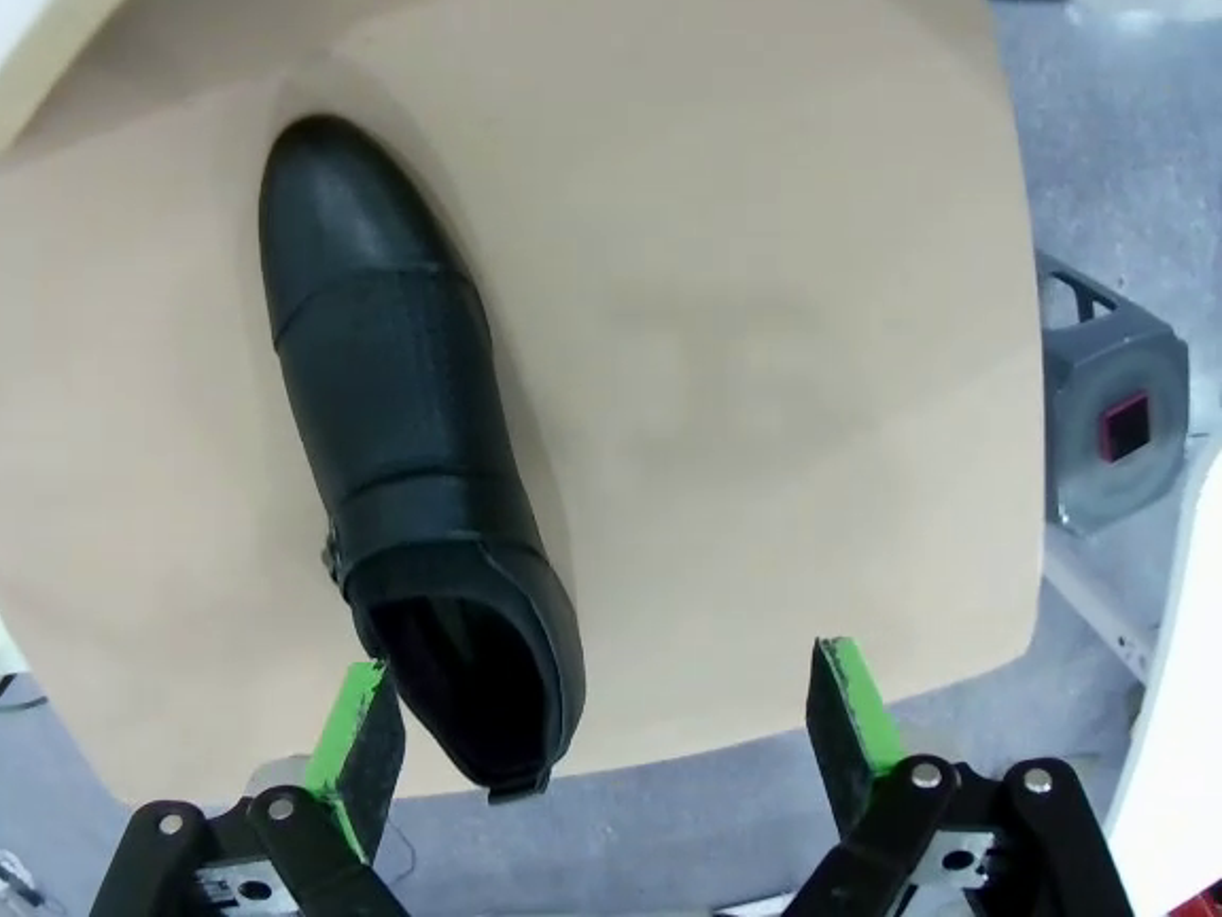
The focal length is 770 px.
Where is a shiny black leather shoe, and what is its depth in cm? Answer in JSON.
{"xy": [438, 561], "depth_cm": 23.8}
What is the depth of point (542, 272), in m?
0.305
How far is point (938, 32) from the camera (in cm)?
26.0
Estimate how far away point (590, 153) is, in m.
0.288
